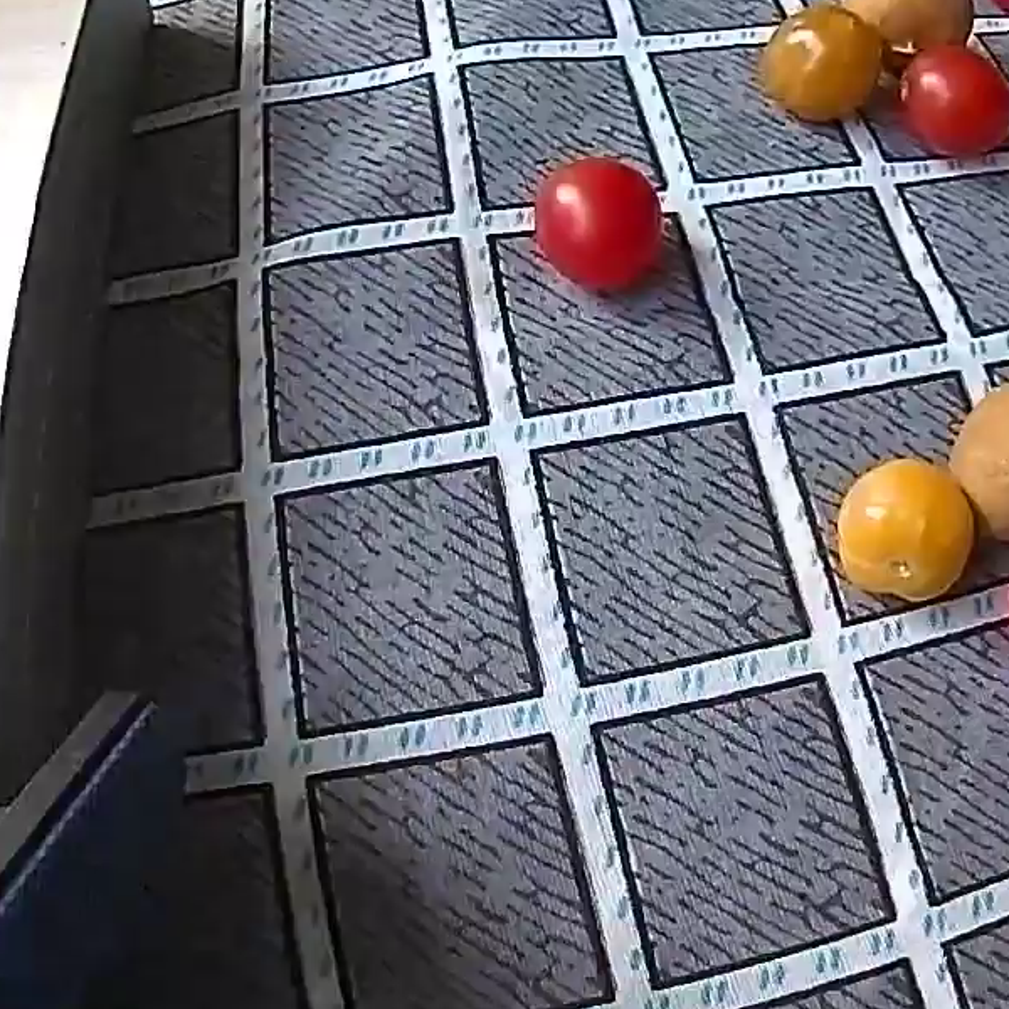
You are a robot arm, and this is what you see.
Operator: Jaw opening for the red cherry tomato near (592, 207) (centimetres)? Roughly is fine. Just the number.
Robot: 2
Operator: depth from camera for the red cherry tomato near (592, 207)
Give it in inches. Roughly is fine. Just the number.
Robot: 6
